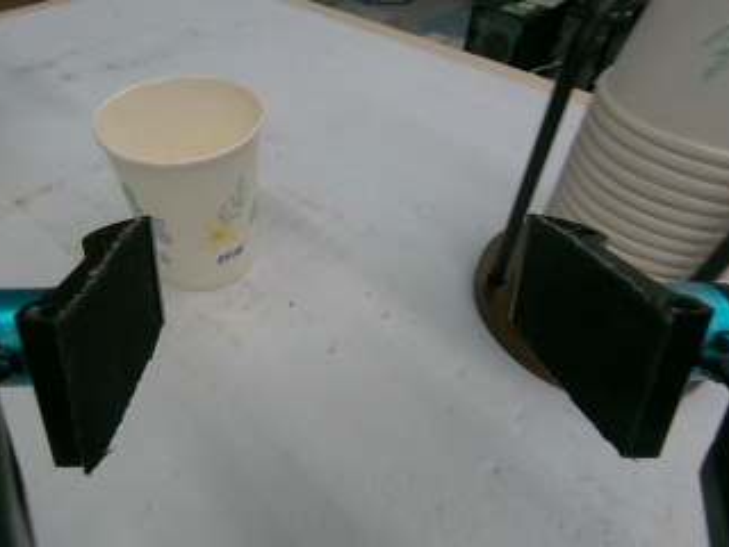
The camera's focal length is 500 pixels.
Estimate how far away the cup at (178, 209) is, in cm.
23.6
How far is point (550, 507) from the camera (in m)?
0.173
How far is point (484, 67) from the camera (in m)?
0.432
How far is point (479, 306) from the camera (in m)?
0.235
